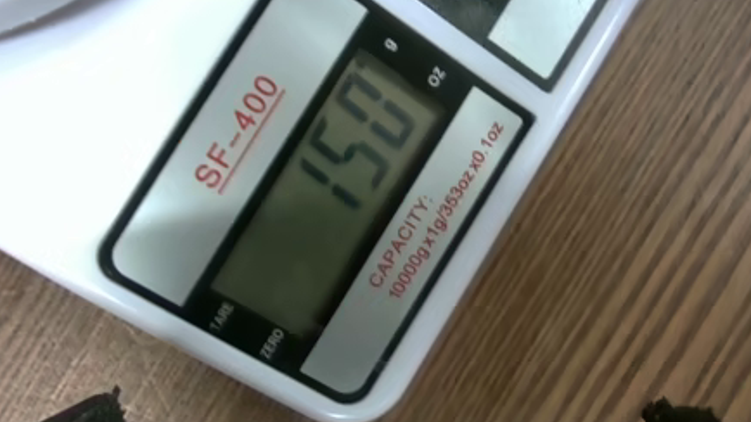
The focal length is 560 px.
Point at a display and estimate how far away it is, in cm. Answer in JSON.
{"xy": [343, 175], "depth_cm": 10.5}
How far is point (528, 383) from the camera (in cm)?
12.9
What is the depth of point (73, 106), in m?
0.095
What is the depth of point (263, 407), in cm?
12.3
